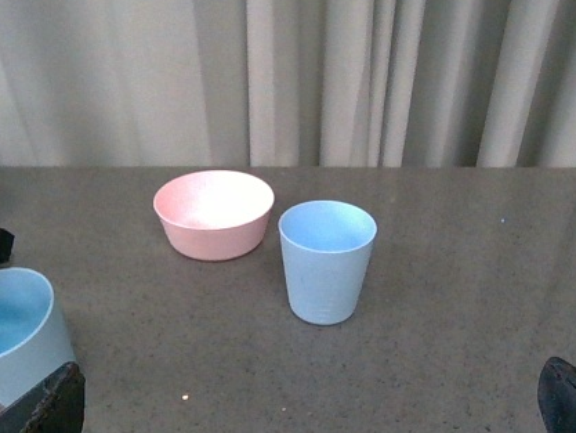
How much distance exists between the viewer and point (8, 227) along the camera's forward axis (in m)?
0.587

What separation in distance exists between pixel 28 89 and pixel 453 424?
0.608m

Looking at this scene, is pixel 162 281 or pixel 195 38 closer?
pixel 162 281

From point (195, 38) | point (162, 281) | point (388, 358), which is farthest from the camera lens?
point (195, 38)

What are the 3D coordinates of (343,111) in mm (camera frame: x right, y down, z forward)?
(66, -126, 677)

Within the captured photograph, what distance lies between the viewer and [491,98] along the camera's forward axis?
0.700 m

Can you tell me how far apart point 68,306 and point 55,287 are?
0.114ft

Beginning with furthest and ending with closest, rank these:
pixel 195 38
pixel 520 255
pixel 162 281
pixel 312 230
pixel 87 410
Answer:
pixel 195 38 > pixel 520 255 > pixel 162 281 > pixel 312 230 > pixel 87 410

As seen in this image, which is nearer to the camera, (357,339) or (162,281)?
(357,339)

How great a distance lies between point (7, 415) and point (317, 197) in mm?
588

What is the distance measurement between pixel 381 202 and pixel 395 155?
0.297 feet

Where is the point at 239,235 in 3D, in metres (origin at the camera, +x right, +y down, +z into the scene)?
(-0.046, 0.019, 0.521)

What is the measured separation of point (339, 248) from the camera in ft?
1.569

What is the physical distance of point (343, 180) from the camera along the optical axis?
70.2cm

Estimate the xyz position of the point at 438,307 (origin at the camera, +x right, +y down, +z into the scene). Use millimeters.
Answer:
(131, 80, 483)

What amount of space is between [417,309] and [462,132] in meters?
0.337

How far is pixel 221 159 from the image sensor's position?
72.6cm

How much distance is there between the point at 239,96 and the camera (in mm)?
681

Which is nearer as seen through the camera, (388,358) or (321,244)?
(388,358)

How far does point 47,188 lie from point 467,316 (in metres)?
0.508

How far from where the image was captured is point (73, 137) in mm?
718

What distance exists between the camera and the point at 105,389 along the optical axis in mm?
391

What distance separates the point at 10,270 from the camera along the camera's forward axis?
37.9 cm
